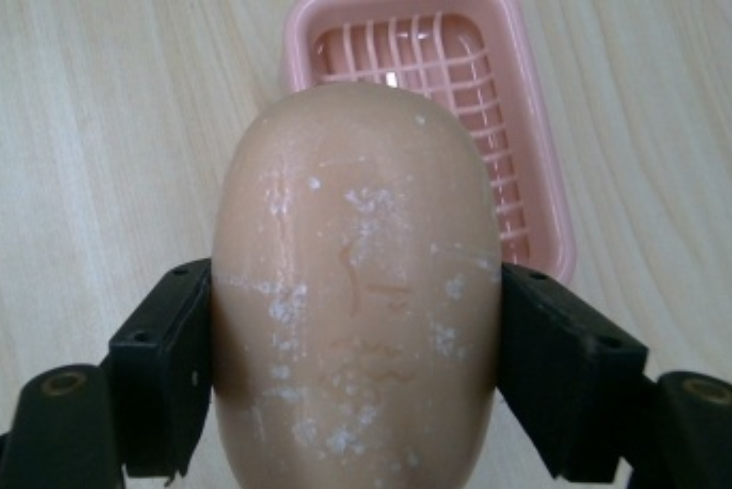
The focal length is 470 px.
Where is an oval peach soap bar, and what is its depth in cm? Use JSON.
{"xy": [355, 244], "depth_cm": 6.9}
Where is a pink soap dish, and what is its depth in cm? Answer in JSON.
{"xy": [444, 48], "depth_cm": 16.7}
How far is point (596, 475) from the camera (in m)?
0.069
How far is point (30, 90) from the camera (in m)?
0.182
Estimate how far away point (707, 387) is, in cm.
6.3
